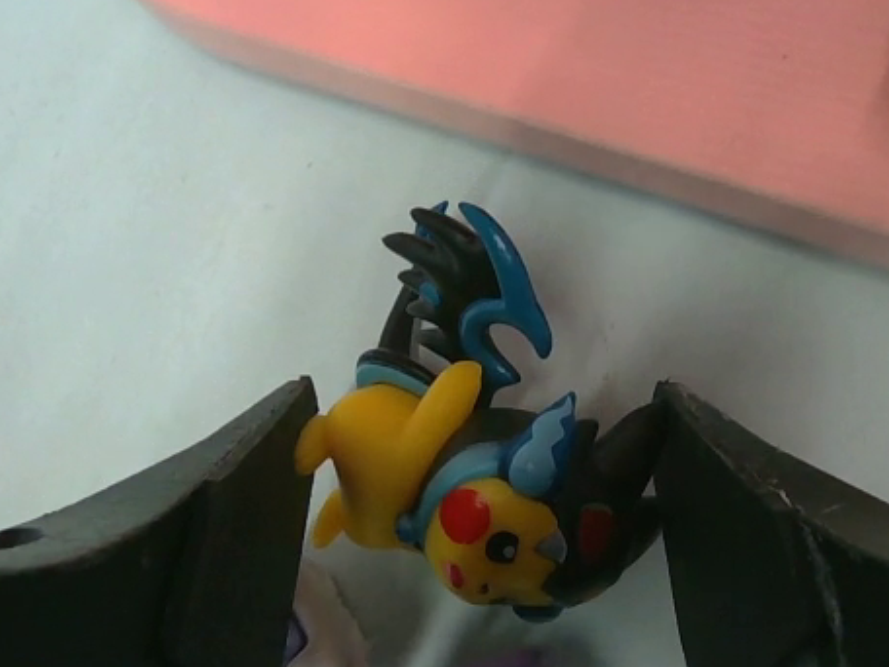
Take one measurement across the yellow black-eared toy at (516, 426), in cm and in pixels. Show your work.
Actual size ≈ 5.5 cm
Endpoints: (358, 359), (647, 483)
Size in pixels = √((647 - 358)² + (483 - 359)²) = 314 px
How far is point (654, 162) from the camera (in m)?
0.143
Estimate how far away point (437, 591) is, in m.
0.155
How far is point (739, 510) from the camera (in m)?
0.095
